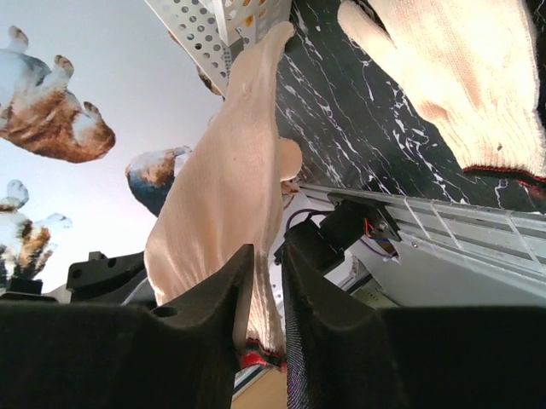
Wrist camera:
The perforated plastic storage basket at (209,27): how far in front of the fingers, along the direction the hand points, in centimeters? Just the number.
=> 33.0
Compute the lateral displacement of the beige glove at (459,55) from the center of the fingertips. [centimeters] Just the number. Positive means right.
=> 10.2
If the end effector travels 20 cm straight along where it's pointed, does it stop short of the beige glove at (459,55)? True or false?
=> false
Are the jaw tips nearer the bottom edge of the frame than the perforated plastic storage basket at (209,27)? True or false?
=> true
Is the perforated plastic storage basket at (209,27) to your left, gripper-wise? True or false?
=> true
